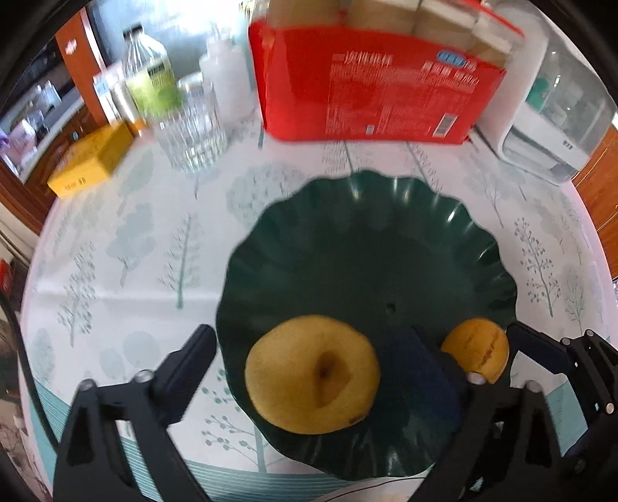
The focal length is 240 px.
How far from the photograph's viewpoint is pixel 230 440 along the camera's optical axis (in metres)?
0.13

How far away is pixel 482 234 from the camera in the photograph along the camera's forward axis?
17.2 centimetres

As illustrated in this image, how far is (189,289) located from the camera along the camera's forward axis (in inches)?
7.14

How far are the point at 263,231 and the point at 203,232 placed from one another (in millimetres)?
69

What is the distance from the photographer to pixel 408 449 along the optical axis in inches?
4.45

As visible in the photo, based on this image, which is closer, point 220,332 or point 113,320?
point 220,332

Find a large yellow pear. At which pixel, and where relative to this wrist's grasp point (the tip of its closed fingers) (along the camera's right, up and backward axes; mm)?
[313, 373], offset (3, -15, 32)

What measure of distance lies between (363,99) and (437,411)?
249 millimetres

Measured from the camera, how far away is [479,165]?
245mm

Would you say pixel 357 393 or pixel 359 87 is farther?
pixel 359 87

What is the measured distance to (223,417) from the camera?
0.14 metres

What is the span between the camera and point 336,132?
0.776ft

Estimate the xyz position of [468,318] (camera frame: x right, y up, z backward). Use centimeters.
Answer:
(13.2, -4.7, -15.8)

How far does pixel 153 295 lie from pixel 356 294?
0.17 metres

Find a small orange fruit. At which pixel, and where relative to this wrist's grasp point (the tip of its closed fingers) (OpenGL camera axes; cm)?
(477,350), offset (10.4, -1.9, 2.0)

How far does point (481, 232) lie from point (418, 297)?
9.1cm

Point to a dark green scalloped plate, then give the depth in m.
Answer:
(386, 239), 0.188 m

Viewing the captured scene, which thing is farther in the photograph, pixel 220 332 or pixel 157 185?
pixel 157 185

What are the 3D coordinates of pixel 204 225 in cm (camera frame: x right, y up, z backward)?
(-9.6, 3.4, -20.7)

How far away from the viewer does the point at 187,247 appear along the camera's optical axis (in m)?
0.20
